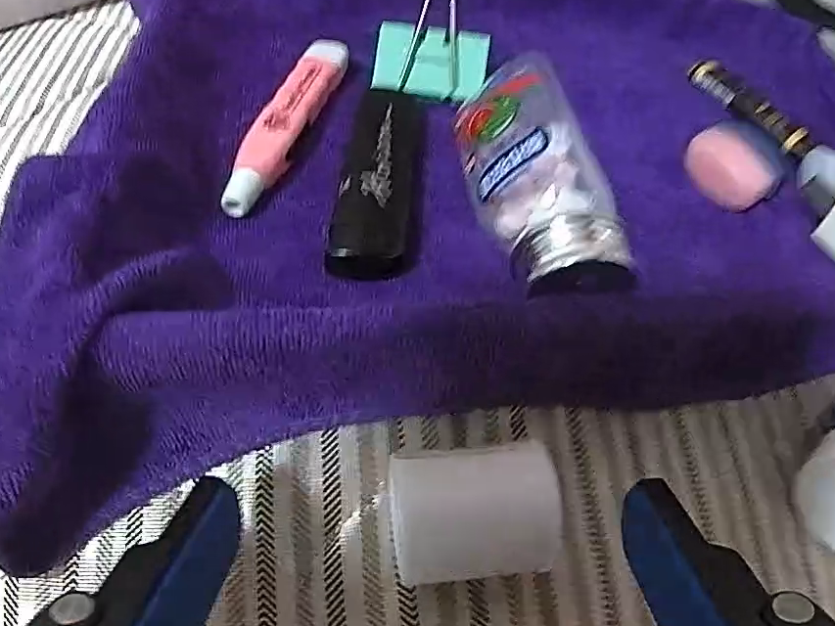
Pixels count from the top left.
> To bring the pink capsule at pixel [729, 163] to the middle of the view, should the viewport pan left or right?
Right
> If the image were displayed upside down on a monitor, which of the white cylinder at pixel [476, 510] or the mint binder clip would a viewer see further down the screen?
The mint binder clip
> Is the list [the pink capsule at pixel [729, 163], the white cylinder at pixel [476, 510]] already sorted by image x from largest to smallest, with x growing rightward?
Yes
